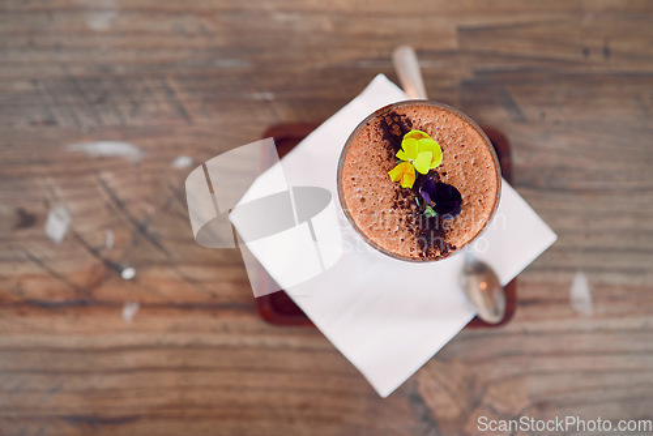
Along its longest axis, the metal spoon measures 16.1 cm.
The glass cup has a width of 8.7 cm.
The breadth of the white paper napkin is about 13.2 cm.
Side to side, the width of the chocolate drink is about 8.5 cm.
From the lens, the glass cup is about 36.3 cm away.
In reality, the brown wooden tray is 15.4 cm wide.
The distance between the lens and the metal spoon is 37.2 cm.
